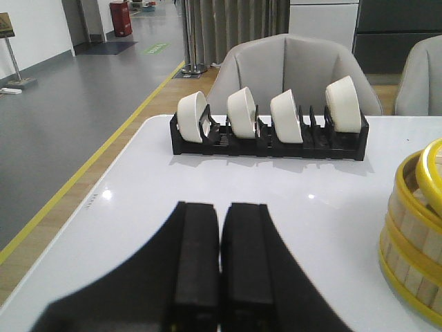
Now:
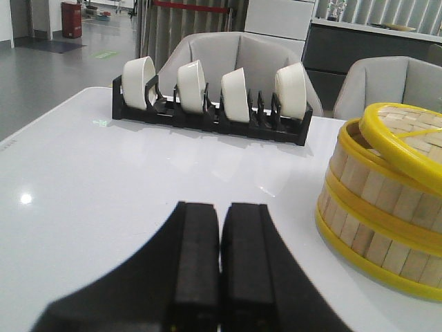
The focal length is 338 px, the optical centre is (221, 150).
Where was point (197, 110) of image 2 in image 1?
[250, 137]
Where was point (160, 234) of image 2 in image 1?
on the gripper
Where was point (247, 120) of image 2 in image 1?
[300, 141]
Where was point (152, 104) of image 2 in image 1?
[207, 134]
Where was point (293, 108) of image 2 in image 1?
[348, 125]
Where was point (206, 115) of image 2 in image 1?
[259, 141]
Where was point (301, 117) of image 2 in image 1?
[357, 132]
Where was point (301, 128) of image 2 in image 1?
[358, 144]
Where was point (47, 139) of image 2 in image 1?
[122, 188]
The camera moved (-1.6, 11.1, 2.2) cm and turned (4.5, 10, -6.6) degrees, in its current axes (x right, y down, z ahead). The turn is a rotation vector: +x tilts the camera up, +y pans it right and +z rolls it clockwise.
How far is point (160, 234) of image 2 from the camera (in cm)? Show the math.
Same point in image 1: it moves with the camera, so can't triangulate
Depth ≈ 9.3 cm
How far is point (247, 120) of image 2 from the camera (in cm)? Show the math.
Same point in image 1: (300, 141)
Lens distortion: small
Corrected for the turn = (300, 141) rotated by (-4.5, -10, 6.6) degrees = (239, 173)
Parallax in y = 173 - 120 = 53 px
Pixels from centre = 173 - 150 = 23 px
Depth = (focal length · move down - pixels from centre · move ahead) / parallax = (338 · 11.1 - 23 · 2.2) / 53 = (3751.8 - 50.6) / 53 = 3701.2 / 53 = 69.8 cm
